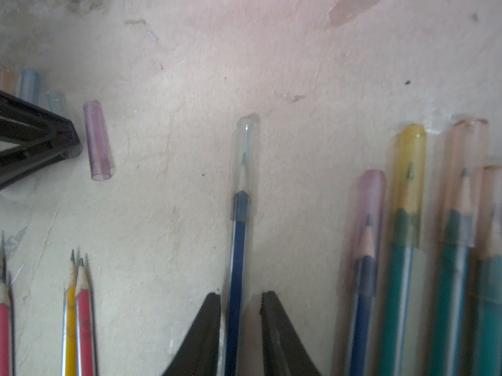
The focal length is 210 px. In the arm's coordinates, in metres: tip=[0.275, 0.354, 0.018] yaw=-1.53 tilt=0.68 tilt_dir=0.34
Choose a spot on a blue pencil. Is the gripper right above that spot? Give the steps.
Blue pencil: pixel (235, 261)
Where the gripper would land: (243, 306)
Offset right in the image ≈ -0.004 m
Offset up in the image ≈ 0.019 m
Image right, in the arm's axes = (cos(yaw), sin(yaw)) = (cos(-1.53), sin(-1.53)) = (0.041, -0.999)
Image up, in the arm's axes = (-sin(yaw), cos(yaw)) = (0.999, 0.041)
Move = offset right · image right + offset up · image up = -0.004 · (0.041, -0.999) + 0.019 · (0.999, 0.041) = (0.019, 0.005) m
Goal = tip + move = (0.275, 0.354) + (0.019, 0.005) = (0.294, 0.359) m
Distance to move = √(0.019² + 0.005²) = 0.01965 m
Lined up (within 0.02 m)? 0.01965 < 0.02, so yes
